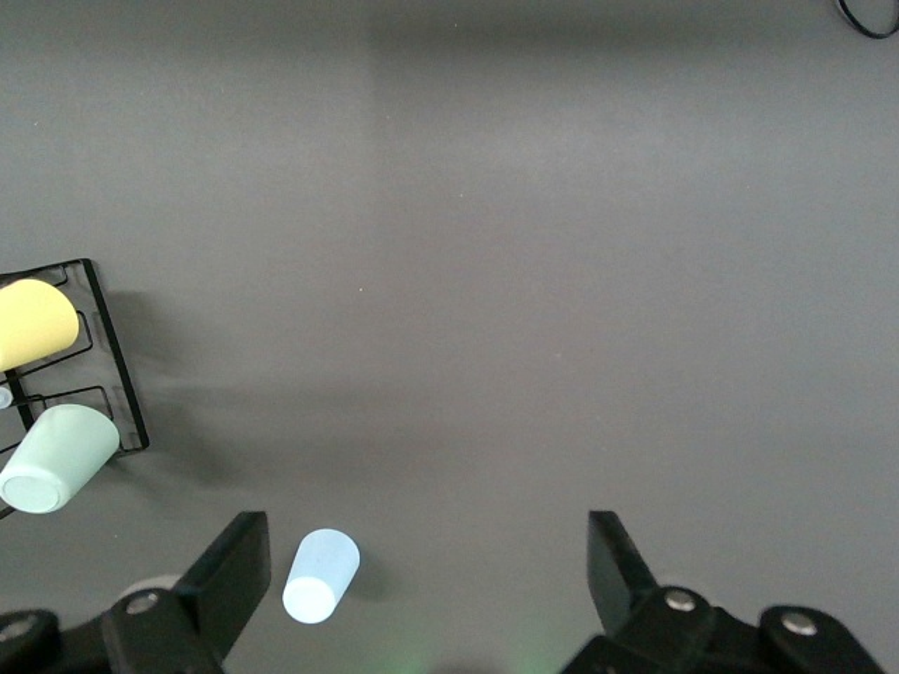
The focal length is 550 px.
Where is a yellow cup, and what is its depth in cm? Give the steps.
Location: (38, 319)
Opposite edges: (40, 281), (40, 358)
Apparent size = 358 - 281 = 77 px
True size: about 7.2 cm
Distance = focal length * true size / apparent size = 550 * 7.2 / 77 = 51.4 cm
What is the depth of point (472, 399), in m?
0.61
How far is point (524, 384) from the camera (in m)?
0.61
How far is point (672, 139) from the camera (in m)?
0.55
